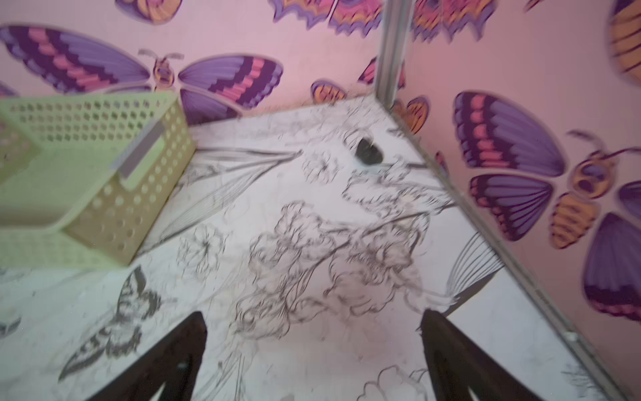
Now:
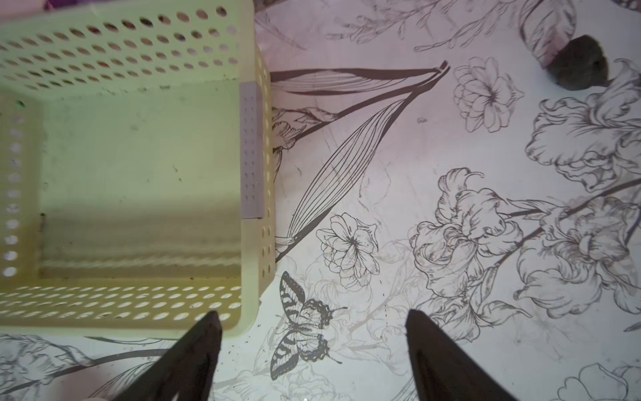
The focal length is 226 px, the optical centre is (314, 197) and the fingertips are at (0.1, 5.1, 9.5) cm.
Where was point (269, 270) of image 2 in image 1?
[122, 249]
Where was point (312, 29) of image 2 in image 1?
[231, 132]
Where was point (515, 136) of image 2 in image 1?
[335, 187]
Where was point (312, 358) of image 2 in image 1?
[117, 353]
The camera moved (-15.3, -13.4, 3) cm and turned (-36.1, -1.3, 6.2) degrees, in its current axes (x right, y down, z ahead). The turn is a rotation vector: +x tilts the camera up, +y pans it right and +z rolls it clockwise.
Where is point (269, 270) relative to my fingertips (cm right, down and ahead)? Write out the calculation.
In image 1: (122, 249)
Lens distortion: small
With the camera's turn undone = (122, 249) rotated by (36.1, 1.3, -6.2) degrees = (124, 123)
Shift in y = 123 - 270 = -147 px
Pixels from centre = 123 - 197 = -74 px
Depth = (focal length * move down - pixels from centre * move ahead) / shift = (226 * (-13.4) - (-74) * 3) / (-147) = (-3028.4 - (-222)) / (-147) = -2806.4 / (-147) = 19.1 cm
Right of the camera ≈ -3.8 cm
Down from the camera ≈ 5.8 cm
Offset = (right, down, depth) - fingertips = (-3.8, 5.8, 19.1) - (0.1, 5.1, 9.5) = (-3.9, 0.7, 9.6) cm
Between the fingers? no
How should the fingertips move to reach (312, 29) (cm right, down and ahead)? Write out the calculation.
In image 1: (231, 132)
Lens distortion: small
With the camera's turn undone = (231, 132) rotated by (36.1, 1.3, -6.2) degrees = (174, -72)
Shift in x = 174 - 312 = -138 px
Pixels from centre = 174 - 314 = -140 px
Depth = (focal length * move right - pixels from centre * move ahead) / shift = (226 * (-15.3) - (-140) * 3) / (-138) = (-3457.8 - (-420)) / (-138) = -3037.8 / (-138) = 22.0 cm
Right of the camera ≈ -0.2 cm
Down from the camera ≈ -15.3 cm
Offset = (right, down, depth) - fingertips = (-0.2, -15.3, 22.0) - (0.1, 5.1, 9.5) = (-0.3, -20.4, 12.5) cm
Between the fingers? no
